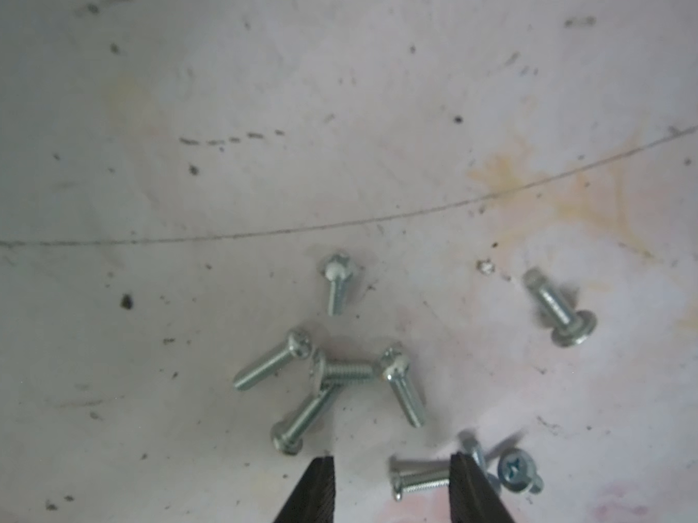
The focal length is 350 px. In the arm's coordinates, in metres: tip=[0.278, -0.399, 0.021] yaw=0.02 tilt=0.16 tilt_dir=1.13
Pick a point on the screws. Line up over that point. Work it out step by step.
Screws: at (332, 375)
Going straight down, the gripper lands at: (391, 452)
Gap right in the picture ~ -0.015 m
Gap up in the picture ~ 0.028 m
Picture right, in the arm's axes = (cos(yaw), sin(yaw)) = (cos(0.02), sin(0.02)) = (1.000, 0.020)
Picture up, in the arm's axes = (-sin(yaw), cos(yaw)) = (-0.020, 1.000)
Move = gap right * picture right + gap up * picture up = -0.015 * (1.000, 0.020) + 0.028 * (-0.020, 1.000) = (-0.016, 0.028) m
Goal = tip + move = (0.278, -0.399) + (-0.016, 0.028) = (0.262, -0.371) m
Distance to move = sqrt((-0.016)**2 + 0.028**2) = 0.032 m
Already lined up (within 0.02 m)? 0.032 >= 0.02, so no
